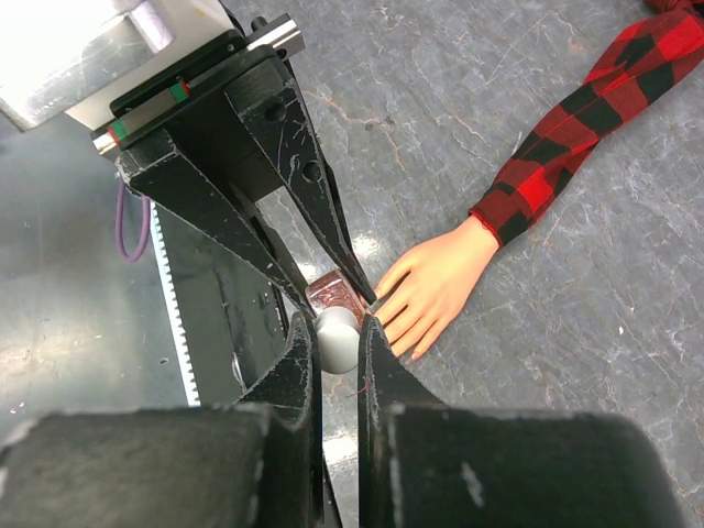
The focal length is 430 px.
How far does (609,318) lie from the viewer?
47.0 centimetres

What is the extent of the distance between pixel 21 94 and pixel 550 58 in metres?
0.591

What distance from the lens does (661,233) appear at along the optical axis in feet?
1.583

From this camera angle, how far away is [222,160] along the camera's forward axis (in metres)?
0.181

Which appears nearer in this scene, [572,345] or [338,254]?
[338,254]

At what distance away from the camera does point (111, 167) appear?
1.807 feet

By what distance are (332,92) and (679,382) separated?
516mm

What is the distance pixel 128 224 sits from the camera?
534mm

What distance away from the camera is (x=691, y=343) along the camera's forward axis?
1.504 ft

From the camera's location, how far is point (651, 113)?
0.510 m

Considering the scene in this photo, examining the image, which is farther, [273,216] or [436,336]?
[273,216]

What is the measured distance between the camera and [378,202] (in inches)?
20.33

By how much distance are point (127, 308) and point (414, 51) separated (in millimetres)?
481

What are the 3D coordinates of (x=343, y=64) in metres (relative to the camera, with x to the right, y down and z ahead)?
(-0.008, -0.260, 0.555)

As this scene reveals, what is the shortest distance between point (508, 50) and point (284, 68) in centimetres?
50.3

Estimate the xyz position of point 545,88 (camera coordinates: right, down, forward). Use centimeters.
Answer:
(24.1, -21.8, 52.7)

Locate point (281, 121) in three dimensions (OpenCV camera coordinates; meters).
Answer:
(-0.024, -0.050, 0.149)

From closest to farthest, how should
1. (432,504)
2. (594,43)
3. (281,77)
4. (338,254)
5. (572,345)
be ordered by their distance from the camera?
(432,504) < (281,77) < (338,254) < (572,345) < (594,43)

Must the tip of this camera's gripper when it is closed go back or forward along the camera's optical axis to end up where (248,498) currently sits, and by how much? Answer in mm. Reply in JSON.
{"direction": "back", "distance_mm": 115}

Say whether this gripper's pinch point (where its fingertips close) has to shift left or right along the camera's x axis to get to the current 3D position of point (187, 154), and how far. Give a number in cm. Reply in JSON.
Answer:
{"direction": "left", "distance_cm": 5.4}

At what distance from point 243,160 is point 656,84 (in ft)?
1.639

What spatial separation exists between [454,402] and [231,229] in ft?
1.219

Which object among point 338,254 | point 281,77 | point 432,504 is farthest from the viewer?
point 338,254

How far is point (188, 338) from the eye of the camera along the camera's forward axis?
501 millimetres

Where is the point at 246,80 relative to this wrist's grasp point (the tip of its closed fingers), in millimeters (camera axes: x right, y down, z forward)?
(-32, -80, -10)

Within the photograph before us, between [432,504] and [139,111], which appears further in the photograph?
[139,111]

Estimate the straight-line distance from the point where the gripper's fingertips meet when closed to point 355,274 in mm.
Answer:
57
